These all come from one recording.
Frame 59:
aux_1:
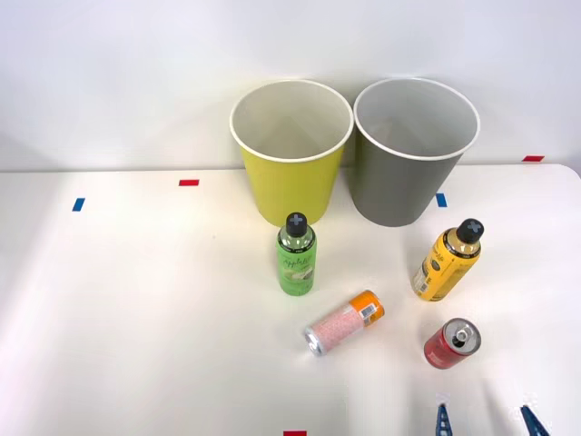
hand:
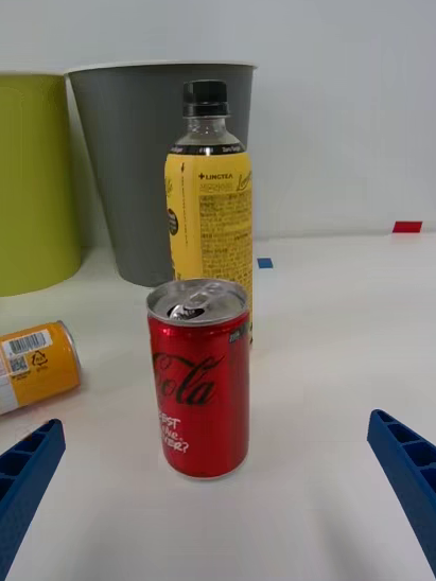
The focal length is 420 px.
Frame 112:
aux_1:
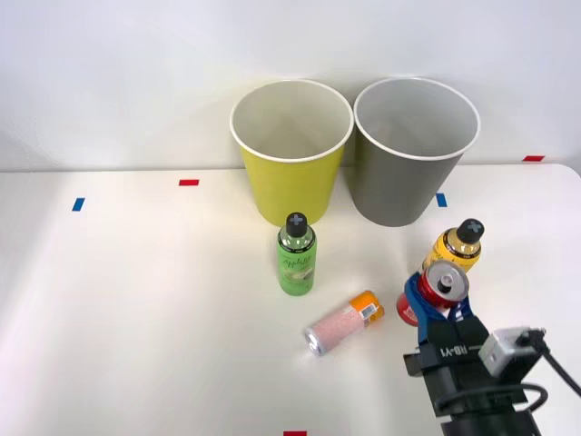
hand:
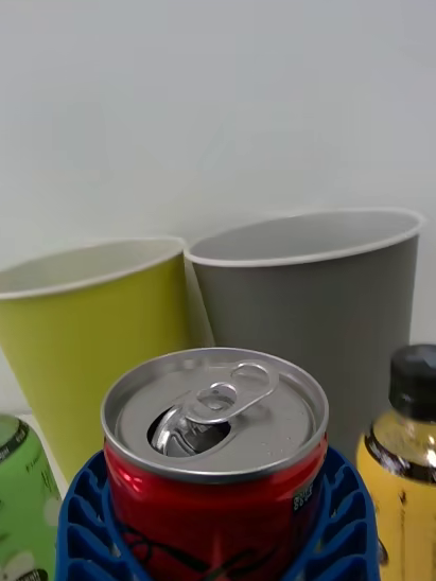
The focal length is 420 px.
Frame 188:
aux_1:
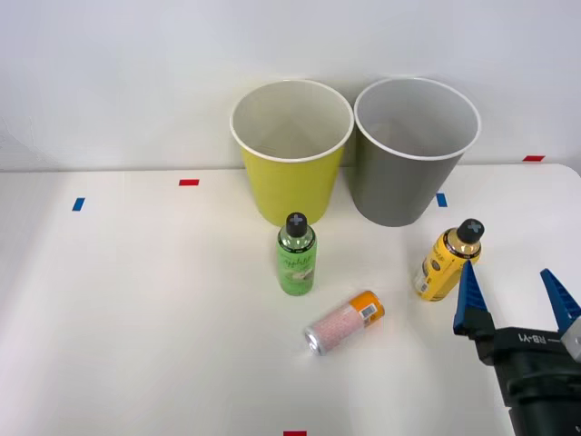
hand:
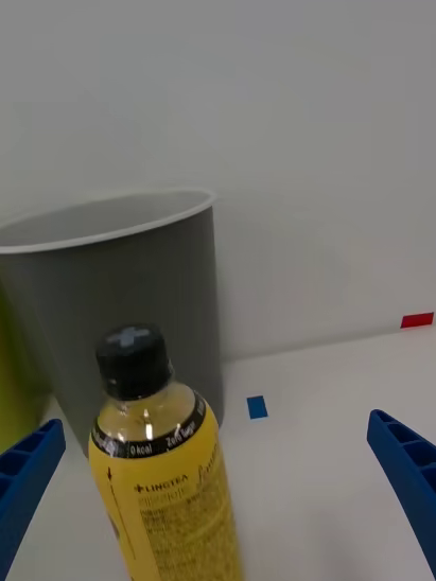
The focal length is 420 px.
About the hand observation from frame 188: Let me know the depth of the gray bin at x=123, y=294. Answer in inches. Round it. About 12 inches
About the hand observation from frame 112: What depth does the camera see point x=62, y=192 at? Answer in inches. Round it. About 18 inches
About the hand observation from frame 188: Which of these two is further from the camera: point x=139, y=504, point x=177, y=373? Point x=177, y=373
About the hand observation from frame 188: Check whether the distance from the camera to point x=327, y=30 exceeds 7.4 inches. Yes
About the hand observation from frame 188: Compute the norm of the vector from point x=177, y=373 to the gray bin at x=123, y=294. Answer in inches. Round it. About 4 inches
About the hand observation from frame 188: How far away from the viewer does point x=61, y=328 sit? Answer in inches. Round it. About 12 inches
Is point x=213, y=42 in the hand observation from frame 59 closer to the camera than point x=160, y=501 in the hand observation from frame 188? No
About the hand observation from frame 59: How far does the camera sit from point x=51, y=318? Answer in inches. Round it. About 17 inches
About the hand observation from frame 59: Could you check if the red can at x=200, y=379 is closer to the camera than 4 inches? No
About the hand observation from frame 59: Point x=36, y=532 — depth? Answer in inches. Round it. About 8 inches
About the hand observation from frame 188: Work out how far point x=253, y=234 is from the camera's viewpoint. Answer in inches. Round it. About 19 inches
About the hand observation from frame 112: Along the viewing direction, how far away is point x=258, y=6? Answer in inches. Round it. About 16 inches
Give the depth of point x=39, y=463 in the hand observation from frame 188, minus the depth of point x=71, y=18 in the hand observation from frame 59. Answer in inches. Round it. -15 inches
